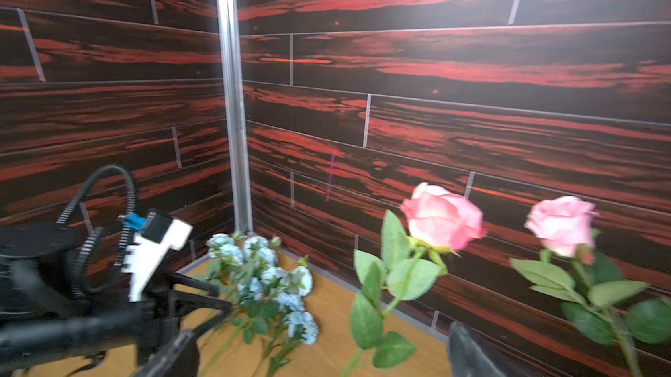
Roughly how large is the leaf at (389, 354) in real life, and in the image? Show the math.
Physical size: about 3.7 cm
Endpoints: (379, 367), (404, 338)
Size in the image = sqrt((404 - 379)^2 + (367 - 338)^2) = 38 px
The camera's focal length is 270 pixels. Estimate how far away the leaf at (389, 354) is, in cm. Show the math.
Depth = focal length * physical size / size in the image = 270 * 3.7 / 38 = 26.3 cm
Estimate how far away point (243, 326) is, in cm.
63.3
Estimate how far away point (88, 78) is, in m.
0.571
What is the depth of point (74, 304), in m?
0.257
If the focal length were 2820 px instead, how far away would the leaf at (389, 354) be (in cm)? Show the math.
Depth = focal length * physical size / size in the image = 2820 * 3.7 / 38 = 274.6 cm
